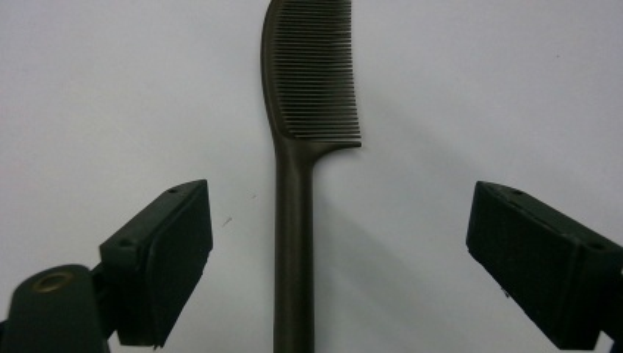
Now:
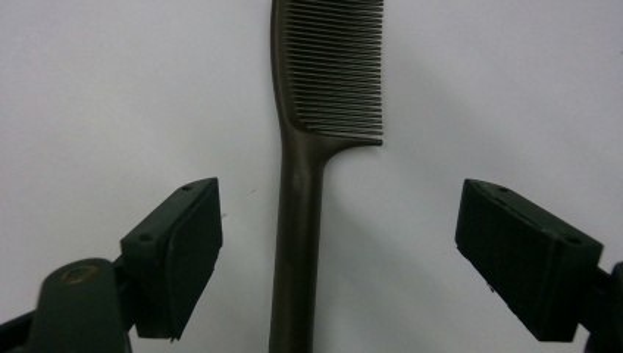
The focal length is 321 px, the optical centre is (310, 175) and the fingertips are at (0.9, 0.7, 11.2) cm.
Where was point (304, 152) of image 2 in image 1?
[293, 155]
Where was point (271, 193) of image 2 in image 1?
[267, 196]
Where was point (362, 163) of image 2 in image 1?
[345, 164]
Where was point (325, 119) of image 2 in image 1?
[308, 124]
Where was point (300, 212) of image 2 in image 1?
[293, 213]
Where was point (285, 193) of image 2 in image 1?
[279, 196]
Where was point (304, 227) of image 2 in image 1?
[298, 227]
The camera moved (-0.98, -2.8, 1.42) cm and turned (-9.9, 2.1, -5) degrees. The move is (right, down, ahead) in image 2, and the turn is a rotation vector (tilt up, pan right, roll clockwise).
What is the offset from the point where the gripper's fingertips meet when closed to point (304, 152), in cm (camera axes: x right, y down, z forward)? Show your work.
Match in image 1: (293, 155)
Lens distortion: small
Without the rotation = (293, 155) rotated by (9.9, -2.1, 5) degrees = (285, 96)
Disparity in y = 96 − 152 = -56 px
Pixels from centre = 96 − 175 = -79 px
Depth = (focal length × move down − pixels from centre × move ahead) / disparity = (321 × (-2.8) − (-79) × 1.42) / (-56) = (-898.8 − (-112.18)) / (-56) = -786.62 / (-56) = 14.0 cm
Right of the camera = (x − centre x) × depth / focal length = (304 − 310) × 14.0 / 321 = -0.3 cm
Down from the camera = (y − centre y) × depth / focal length = (152 − 175) × 14.0 / 321 = -1.0 cm
Offset = (right, down, depth) − fingertips = (-0.3, -1.0, 14.0) − (0.9, 0.7, 11.2) = (-1.2, -1.7, 2.8) cm
Between the fingers? no
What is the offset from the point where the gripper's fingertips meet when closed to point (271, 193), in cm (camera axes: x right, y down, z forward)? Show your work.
Match in image 1: (267, 196)
Lens distortion: small
Without the rotation = (267, 196) rotated by (9.9, -2.1, 5) degrees = (255, 136)
Disparity in y = 136 − 193 = -57 px
Pixels from centre = 136 − 175 = -39 px
Depth = (focal length × move down − pixels from centre × move ahead) / disparity = (321 × (-2.8) − (-39) × 1.42) / (-57) = (-898.8 − (-55.38)) / (-57) = -843.42 / (-57) = 14.8 cm
Right of the camera = (x − centre x) × depth / focal length = (271 − 310) × 14.8 / 321 = -1.8 cm
Down from the camera = (y − centre y) × depth / focal length = (193 − 175) × 14.8 / 321 = 0.8 cm
Offset = (right, down, depth) − fingertips = (-1.8, 0.8, 14.8) − (0.9, 0.7, 11.2) = (-2.7, 0.1, 3.6) cm
Between the fingers? no
